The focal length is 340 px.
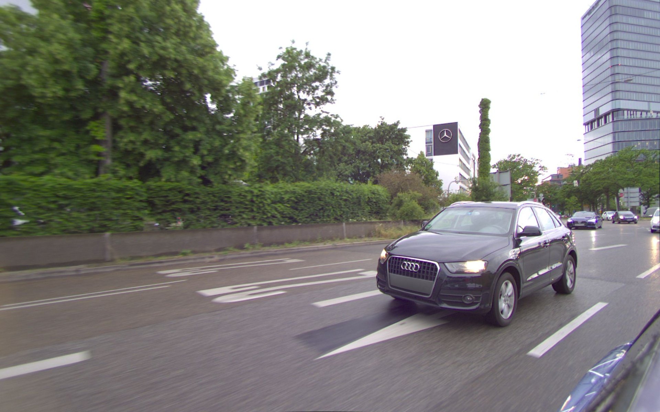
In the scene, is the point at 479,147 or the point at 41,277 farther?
the point at 479,147

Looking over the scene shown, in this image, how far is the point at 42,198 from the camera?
31.4 ft

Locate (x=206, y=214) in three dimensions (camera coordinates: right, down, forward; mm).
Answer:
(-4562, 456, 13025)

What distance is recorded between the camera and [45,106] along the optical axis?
10571 millimetres

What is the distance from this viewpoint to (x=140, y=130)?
39.2 ft

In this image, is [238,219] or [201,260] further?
[238,219]

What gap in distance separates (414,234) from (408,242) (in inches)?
21.9

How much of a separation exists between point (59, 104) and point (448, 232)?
12177 millimetres

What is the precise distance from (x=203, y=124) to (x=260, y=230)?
4.69 metres

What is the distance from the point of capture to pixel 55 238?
9.26 metres

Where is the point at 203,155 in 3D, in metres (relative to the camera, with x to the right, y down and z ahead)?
(-4.75, -1.74, 13.29)

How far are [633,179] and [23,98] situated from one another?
78.7 meters

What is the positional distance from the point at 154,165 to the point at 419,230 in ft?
35.4

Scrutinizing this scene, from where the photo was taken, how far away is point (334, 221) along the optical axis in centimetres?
1832

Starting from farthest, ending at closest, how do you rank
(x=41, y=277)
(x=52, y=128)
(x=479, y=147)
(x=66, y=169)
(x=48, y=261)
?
1. (x=479, y=147)
2. (x=52, y=128)
3. (x=66, y=169)
4. (x=48, y=261)
5. (x=41, y=277)

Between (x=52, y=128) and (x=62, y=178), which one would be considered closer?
(x=62, y=178)

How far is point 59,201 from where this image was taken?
32.5 feet

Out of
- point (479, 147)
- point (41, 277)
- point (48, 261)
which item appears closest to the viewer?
point (41, 277)

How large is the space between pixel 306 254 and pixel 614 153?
7764 cm

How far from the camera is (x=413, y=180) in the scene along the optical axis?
2574cm

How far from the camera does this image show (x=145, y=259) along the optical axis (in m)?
10.3

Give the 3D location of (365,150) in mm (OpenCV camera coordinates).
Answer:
(4610, -5750, 39675)

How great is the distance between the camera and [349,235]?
16.9 meters
